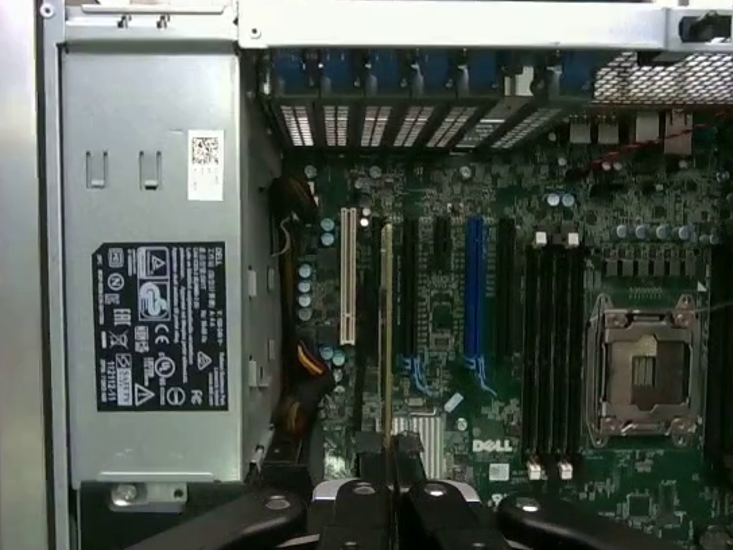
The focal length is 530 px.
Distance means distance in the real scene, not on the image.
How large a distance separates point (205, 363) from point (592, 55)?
7.57 inches

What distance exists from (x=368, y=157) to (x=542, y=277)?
0.451 ft

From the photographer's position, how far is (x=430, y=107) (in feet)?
0.837

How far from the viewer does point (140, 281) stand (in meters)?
0.197

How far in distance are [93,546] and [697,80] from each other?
1.121 feet

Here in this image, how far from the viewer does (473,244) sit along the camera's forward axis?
13.43 inches

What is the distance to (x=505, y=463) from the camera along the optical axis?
0.353m

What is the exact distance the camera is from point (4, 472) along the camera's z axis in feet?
1.115

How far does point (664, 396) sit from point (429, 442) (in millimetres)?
160

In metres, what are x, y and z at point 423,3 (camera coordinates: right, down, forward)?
(0.021, -0.099, 0.196)

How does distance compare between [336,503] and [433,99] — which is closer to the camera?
[336,503]

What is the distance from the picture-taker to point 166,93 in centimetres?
19.7

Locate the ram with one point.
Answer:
(387, 326)

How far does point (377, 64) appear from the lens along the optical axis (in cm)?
22.3

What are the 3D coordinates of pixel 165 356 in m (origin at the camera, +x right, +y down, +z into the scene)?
(-0.077, 0.031, 0.198)

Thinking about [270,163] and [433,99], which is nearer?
[433,99]

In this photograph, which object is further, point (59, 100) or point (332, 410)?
point (332, 410)

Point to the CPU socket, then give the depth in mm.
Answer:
(646, 372), 355 mm

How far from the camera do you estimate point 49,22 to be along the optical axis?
191 mm
